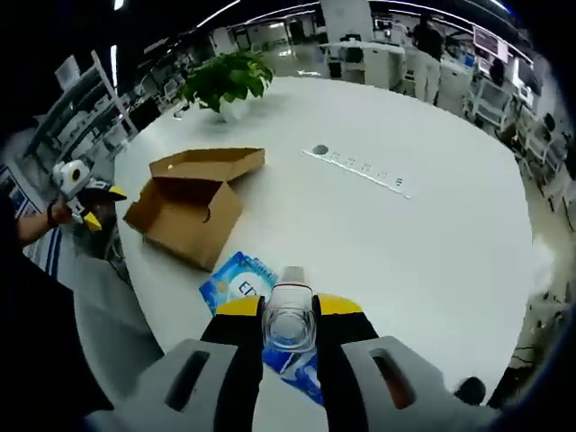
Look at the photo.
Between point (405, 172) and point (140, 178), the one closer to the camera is point (405, 172).
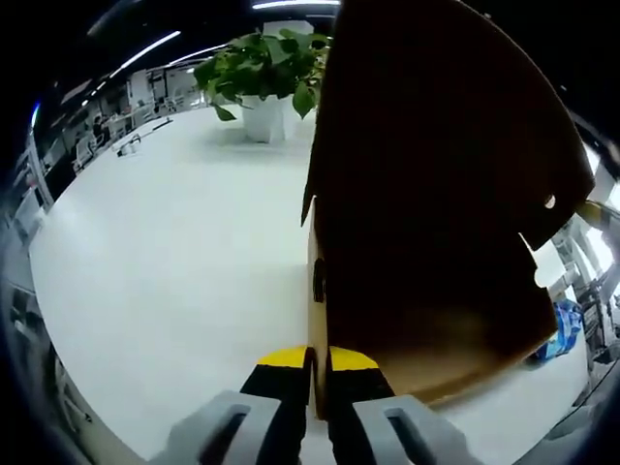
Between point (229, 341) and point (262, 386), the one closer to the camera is point (262, 386).
